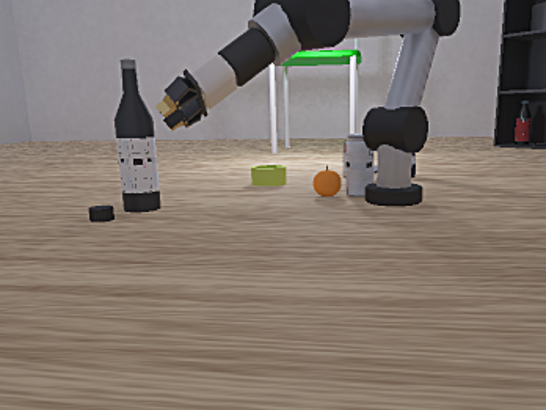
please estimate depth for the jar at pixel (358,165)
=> 112.6 cm
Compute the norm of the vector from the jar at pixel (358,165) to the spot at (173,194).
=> 47.2 cm
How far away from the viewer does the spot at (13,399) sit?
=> 36.1 cm
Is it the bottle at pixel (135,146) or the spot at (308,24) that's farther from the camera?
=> the bottle at pixel (135,146)
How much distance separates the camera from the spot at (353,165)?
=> 113.1 cm
